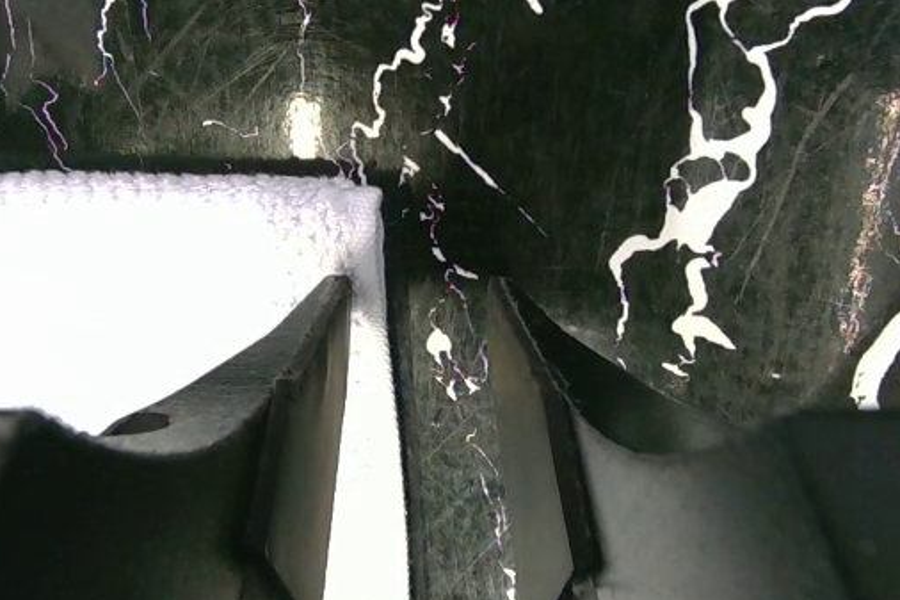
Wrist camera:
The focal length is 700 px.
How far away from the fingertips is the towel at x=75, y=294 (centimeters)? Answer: Approx. 8.6 cm.
